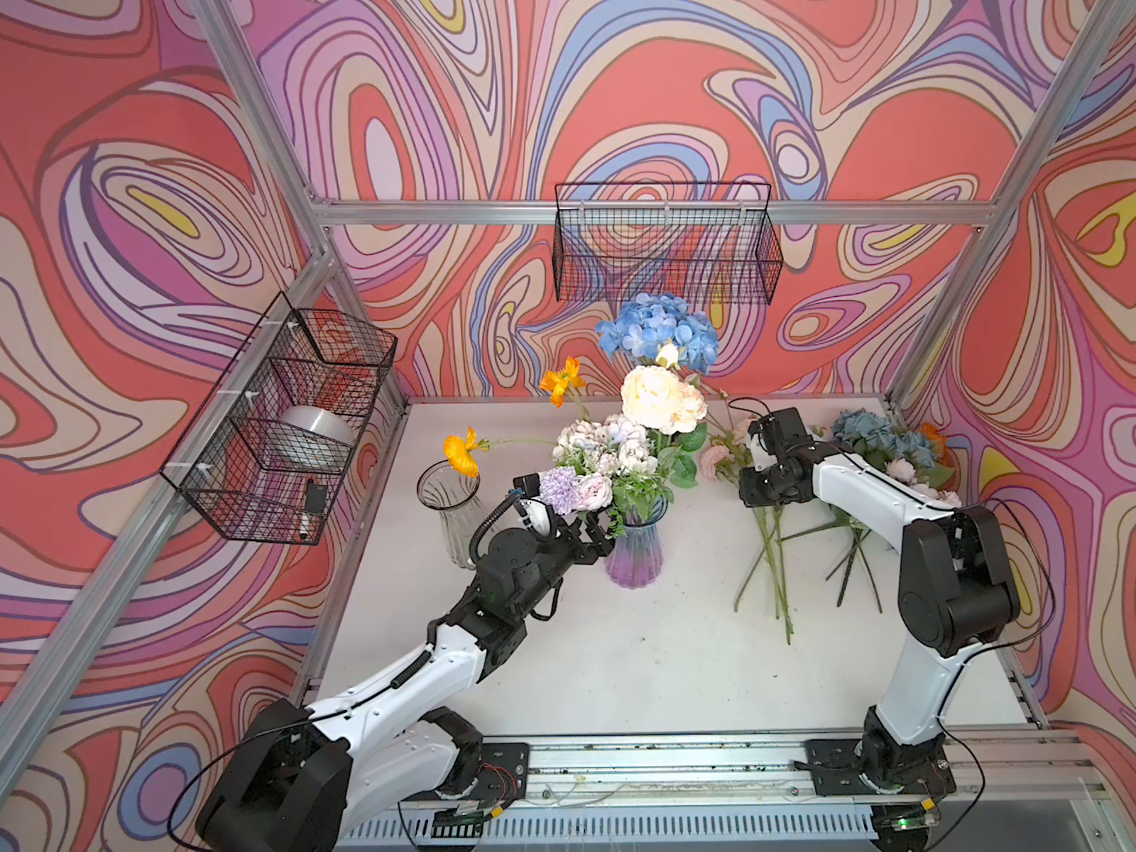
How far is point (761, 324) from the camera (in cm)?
115.0
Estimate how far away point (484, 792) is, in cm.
72.1
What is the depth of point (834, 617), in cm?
90.7
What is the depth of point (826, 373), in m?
1.253
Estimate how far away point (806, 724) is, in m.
0.792
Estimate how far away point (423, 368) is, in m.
1.207
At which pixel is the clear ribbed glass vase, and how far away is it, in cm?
(454, 492), 84.6 cm
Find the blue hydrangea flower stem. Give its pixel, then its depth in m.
(646, 323), 0.688 m
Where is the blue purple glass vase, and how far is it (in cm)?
(634, 559), 88.2 cm
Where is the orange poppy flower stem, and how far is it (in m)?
(561, 383), 0.696 m
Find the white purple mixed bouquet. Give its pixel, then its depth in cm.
(606, 465), 70.3 cm
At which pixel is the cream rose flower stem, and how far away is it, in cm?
(660, 402), 63.8 cm
